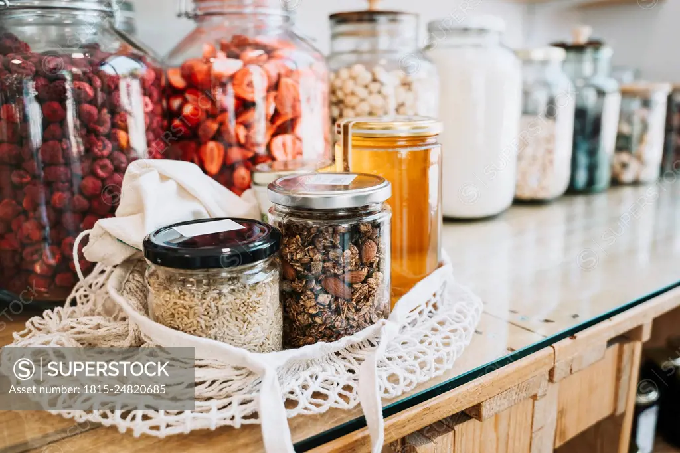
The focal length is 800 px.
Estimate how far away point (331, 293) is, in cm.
50.4
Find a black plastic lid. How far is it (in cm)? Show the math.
Pixel: (211, 244)
Endpoints: (145, 248), (279, 239)
Size in pixels = sqrt((279 - 145)^2 + (248 - 239)^2) = 134 px
True size: about 8.0 cm
Distance = focal length * true size / size in pixels = 800 * 8.0 / 134 = 47.8 cm
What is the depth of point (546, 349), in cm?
56.7
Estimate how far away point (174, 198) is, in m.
0.564
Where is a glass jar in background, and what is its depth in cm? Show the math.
Pixel: (477, 113)
Endpoints: (472, 16), (481, 217)
Size in pixels = sqrt((481 - 472)^2 + (217 - 16)^2) = 201 px
True size: about 21.6 cm
Distance = focal length * true size / size in pixels = 800 * 21.6 / 201 = 86.0 cm
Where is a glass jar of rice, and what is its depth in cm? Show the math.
Pixel: (217, 281)
Endpoints: (146, 237), (282, 321)
Size in pixels = sqrt((282 - 146)^2 + (321 - 237)^2) = 160 px
True size: about 9.5 cm
Distance = focal length * true size / size in pixels = 800 * 9.5 / 160 = 47.5 cm
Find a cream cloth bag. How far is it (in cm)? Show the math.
Pixel: (234, 368)
Endpoints: (78, 286), (437, 374)
Size in pixels = sqrt((437 - 78)^2 + (374 - 286)^2) = 370 px
True size: about 24.2 cm
Distance = focal length * true size / size in pixels = 800 * 24.2 / 370 = 52.3 cm
